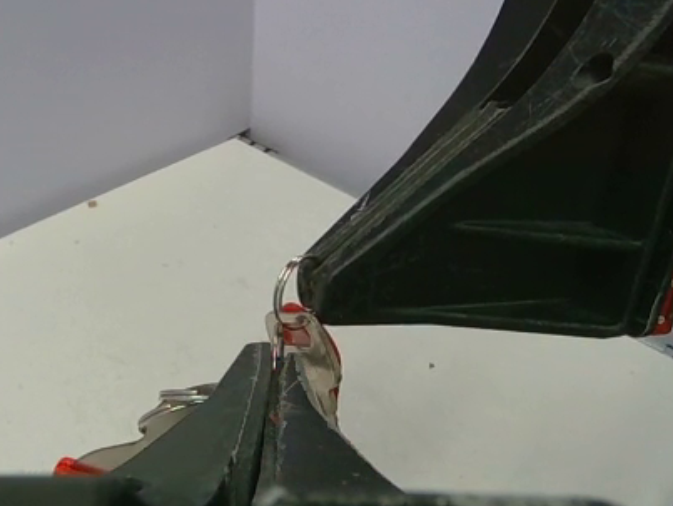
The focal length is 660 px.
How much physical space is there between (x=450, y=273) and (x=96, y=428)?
46.9 cm

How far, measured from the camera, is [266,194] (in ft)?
2.891

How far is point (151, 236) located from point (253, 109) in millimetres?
335

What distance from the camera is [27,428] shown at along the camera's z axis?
53.3 centimetres

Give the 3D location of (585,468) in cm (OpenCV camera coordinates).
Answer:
(21.5, 18.6, 57.0)

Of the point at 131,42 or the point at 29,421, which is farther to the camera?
the point at 131,42

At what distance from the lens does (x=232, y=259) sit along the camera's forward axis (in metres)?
0.756

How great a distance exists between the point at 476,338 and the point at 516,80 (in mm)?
549

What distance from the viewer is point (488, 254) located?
0.531 feet

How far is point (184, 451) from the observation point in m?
0.084

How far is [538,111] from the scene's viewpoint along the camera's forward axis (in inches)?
6.01

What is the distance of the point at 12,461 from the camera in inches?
19.90

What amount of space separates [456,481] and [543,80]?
0.452 m

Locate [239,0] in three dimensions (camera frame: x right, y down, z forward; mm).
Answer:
(-133, -345, 909)

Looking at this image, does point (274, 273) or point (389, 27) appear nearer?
point (274, 273)

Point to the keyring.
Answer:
(298,324)

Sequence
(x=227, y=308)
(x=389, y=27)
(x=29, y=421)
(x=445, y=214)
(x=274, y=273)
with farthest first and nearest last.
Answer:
(x=389, y=27)
(x=274, y=273)
(x=227, y=308)
(x=29, y=421)
(x=445, y=214)

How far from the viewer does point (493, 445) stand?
22.83 inches
